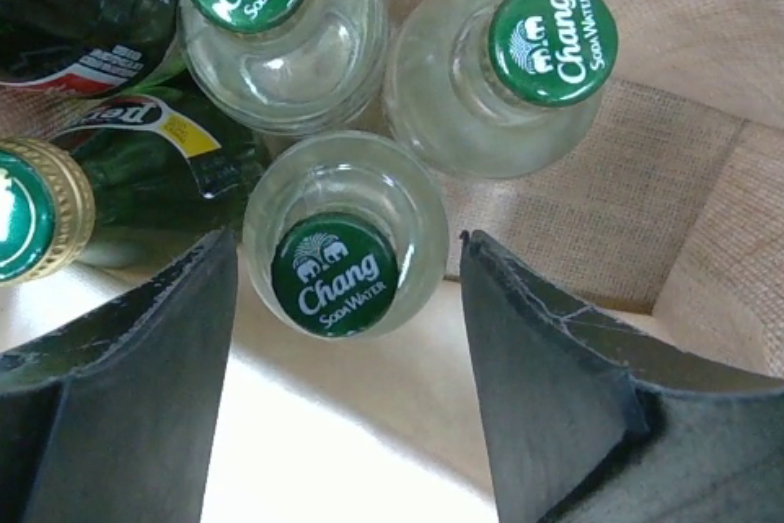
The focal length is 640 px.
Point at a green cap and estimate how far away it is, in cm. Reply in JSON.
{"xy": [553, 30], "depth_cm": 12.8}
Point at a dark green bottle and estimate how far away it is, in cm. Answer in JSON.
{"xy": [154, 170], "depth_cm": 16.6}
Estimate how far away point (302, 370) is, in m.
0.204
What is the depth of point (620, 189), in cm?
29.4
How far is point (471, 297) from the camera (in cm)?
13.4
